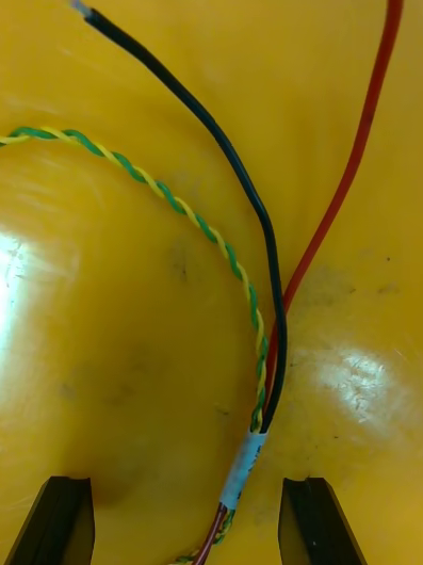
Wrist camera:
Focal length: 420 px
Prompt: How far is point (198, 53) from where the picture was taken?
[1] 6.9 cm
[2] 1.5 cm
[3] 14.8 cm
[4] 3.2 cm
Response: 1

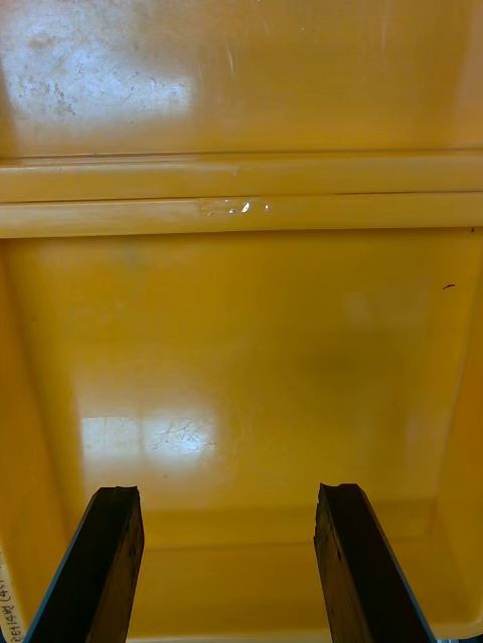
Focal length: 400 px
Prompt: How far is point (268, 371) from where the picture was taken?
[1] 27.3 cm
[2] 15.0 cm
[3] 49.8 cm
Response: 1

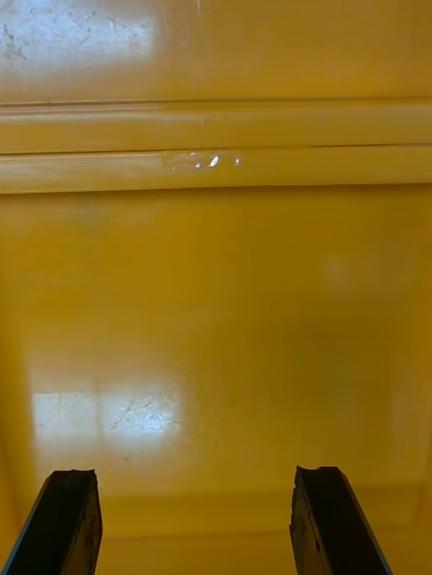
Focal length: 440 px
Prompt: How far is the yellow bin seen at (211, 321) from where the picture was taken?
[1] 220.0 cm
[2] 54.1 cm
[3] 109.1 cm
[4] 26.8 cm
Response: 4

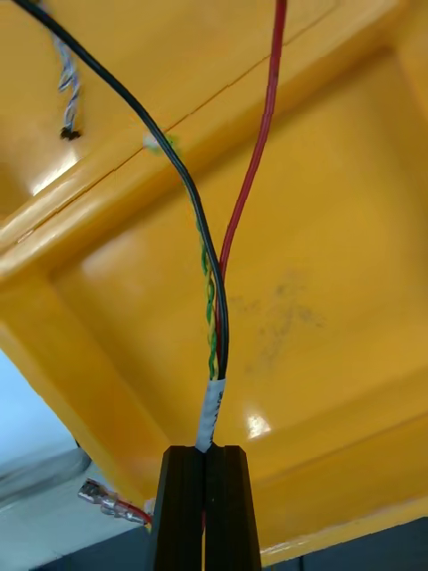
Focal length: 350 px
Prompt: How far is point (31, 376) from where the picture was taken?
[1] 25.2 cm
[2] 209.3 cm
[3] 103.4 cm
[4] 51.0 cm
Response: 1

